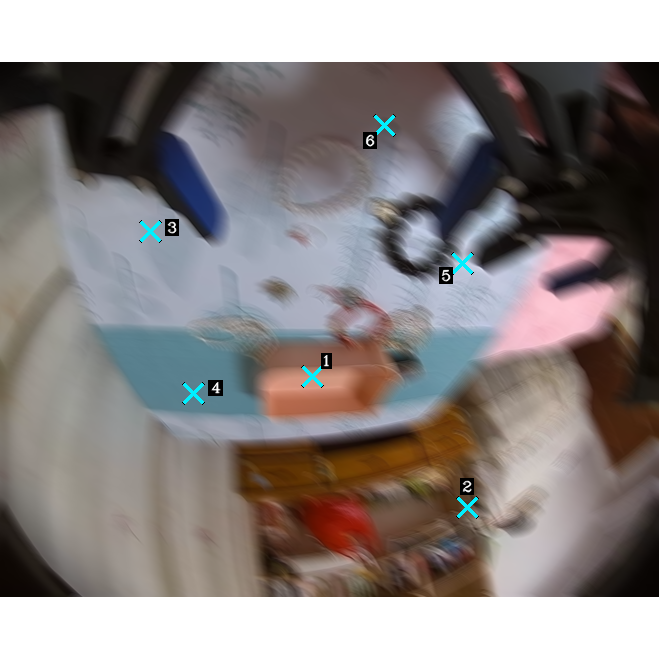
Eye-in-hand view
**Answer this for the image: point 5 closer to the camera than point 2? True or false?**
true

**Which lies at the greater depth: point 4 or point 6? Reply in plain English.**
Looking at point 4 and point 6, the one further back is point 4.

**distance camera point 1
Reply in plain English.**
From the lens, point 1 is about 36.3 cm away.

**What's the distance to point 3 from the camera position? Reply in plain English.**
In camera coordinates, point 3 has a depth of 17.9 cm.

